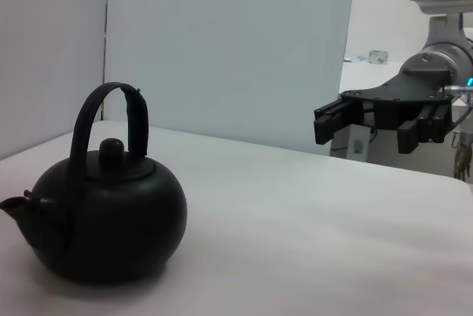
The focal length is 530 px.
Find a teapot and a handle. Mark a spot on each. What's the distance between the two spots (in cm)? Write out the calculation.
Teapot: pixel (102, 219), depth ≈ 40.1 cm
Handle: pixel (137, 106), depth ≈ 46.6 cm
Gap across the image ≈ 8.6 cm
Depth gap = 46.6 - 40.1 = 6.5 cm
Total distance = √(gap across the image² + depth gap²) = √(8.6² + 6.5²) = 10.8 cm
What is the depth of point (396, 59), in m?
2.663
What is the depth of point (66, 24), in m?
0.789
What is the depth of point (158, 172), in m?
0.451
